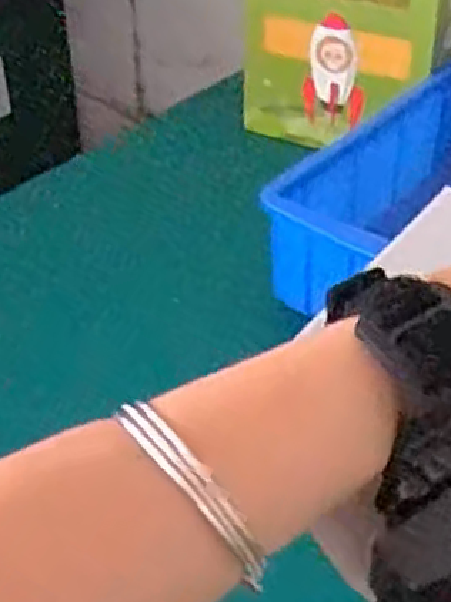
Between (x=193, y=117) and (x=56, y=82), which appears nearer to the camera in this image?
(x=193, y=117)

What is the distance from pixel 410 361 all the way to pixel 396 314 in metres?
0.015

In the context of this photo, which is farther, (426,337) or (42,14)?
(42,14)

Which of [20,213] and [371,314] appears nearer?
[371,314]

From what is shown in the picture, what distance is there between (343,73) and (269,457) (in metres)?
0.495

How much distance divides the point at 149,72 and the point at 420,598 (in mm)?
899

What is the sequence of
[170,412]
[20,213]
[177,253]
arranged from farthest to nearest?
[177,253]
[20,213]
[170,412]

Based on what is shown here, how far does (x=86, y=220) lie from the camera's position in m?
0.780

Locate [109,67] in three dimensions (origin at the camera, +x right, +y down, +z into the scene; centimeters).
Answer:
(-13.9, -28.0, 109.8)

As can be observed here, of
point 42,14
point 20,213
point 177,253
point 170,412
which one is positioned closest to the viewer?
point 170,412

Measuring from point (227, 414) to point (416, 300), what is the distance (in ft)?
0.217

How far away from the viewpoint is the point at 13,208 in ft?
2.420

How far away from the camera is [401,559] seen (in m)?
0.283

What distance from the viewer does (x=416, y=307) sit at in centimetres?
28.4

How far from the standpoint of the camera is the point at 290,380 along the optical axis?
0.908 feet

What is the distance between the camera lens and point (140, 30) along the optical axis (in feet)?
3.453

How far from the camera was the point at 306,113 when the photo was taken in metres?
0.751

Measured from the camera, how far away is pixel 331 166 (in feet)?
1.971

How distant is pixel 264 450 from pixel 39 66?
90.0 centimetres

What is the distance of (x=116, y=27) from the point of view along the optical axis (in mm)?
1054

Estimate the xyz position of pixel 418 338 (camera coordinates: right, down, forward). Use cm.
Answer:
(5.7, 1.1, 28.4)

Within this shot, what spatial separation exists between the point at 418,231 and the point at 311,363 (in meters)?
0.164

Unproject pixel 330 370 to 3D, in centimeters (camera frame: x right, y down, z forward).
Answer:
(3.0, 2.0, 27.8)
